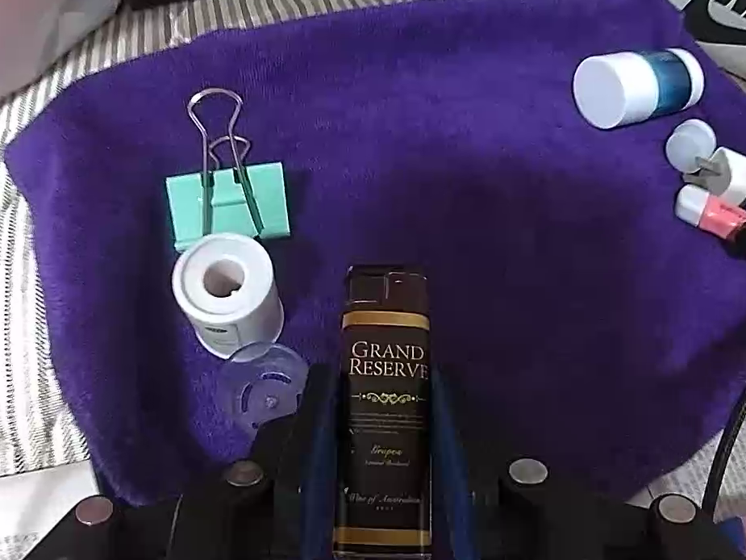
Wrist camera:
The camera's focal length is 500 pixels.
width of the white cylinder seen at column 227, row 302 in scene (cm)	3
